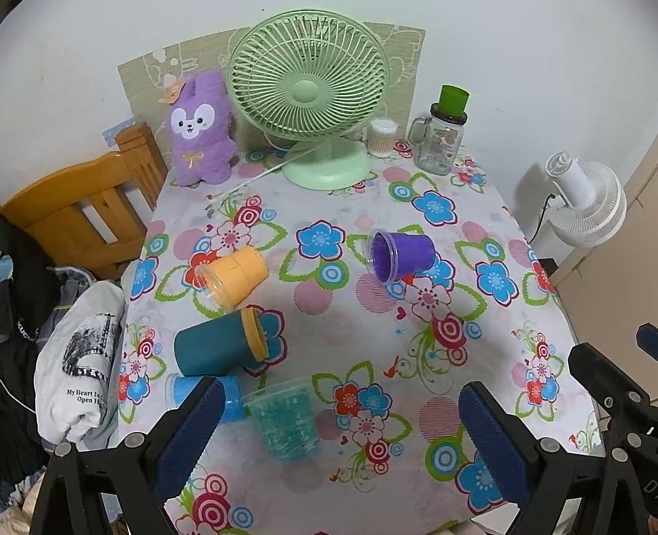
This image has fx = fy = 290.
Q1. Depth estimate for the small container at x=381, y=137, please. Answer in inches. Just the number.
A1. 21.7

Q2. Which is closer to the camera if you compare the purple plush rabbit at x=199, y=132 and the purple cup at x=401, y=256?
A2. purple cup

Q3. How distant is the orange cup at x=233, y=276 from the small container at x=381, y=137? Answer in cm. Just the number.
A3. 40.9

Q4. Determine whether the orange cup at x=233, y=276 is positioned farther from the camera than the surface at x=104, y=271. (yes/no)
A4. No

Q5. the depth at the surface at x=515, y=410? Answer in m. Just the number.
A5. 0.298

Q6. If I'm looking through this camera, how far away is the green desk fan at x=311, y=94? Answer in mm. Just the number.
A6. 329

